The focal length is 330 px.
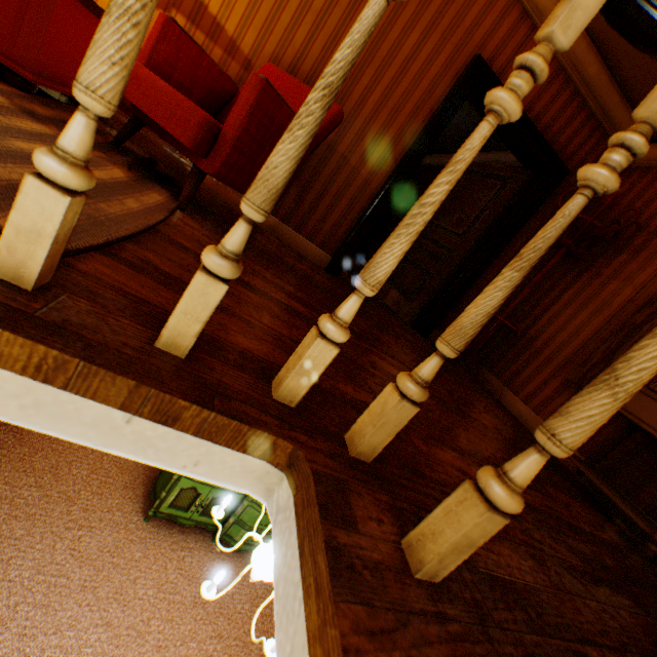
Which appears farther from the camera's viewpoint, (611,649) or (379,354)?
(379,354)

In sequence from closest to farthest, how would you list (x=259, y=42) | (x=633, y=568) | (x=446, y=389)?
(x=633, y=568) → (x=446, y=389) → (x=259, y=42)

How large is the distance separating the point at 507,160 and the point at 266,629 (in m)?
7.66

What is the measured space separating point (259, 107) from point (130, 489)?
4.40 metres

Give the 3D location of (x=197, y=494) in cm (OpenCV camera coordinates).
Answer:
(-153, 193, 383)

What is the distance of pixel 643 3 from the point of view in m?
0.67

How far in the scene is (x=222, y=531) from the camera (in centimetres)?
405

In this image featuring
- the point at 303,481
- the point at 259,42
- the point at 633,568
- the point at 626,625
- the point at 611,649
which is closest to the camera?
the point at 303,481

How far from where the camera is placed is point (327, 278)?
336 cm

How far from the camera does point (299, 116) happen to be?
2.21ft

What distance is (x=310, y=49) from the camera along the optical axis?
2834mm

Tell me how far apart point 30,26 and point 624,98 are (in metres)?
4.96

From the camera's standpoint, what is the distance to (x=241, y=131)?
183 cm

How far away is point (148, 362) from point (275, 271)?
1.55 meters

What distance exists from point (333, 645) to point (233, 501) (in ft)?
13.0

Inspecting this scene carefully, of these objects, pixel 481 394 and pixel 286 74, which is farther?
pixel 481 394

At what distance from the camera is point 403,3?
2812 mm

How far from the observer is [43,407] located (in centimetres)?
68

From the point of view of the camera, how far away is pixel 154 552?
3646 millimetres

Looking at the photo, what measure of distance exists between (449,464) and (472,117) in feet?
20.4

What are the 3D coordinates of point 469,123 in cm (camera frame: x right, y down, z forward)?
(249, -362, 580)

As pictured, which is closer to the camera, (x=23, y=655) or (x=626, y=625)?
(x=626, y=625)

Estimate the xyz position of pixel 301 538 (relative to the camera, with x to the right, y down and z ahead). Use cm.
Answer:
(-6, 45, 70)
